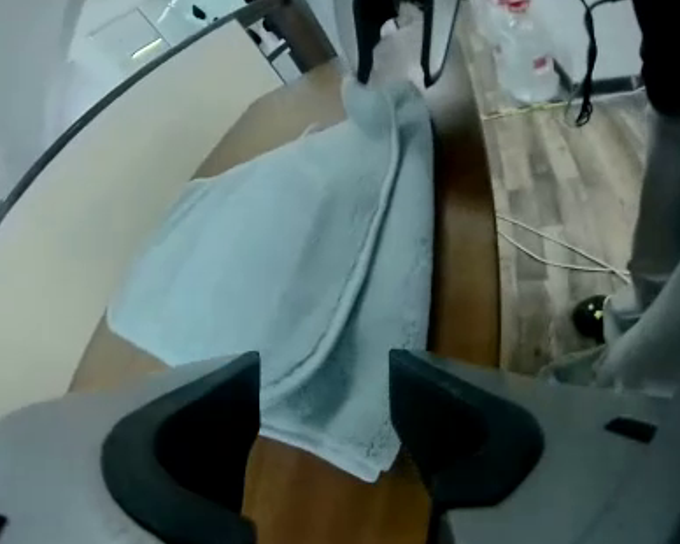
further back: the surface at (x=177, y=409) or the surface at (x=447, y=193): The surface at (x=447, y=193).
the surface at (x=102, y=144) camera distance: 371 mm.
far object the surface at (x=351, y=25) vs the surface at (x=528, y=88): The surface at (x=528, y=88).
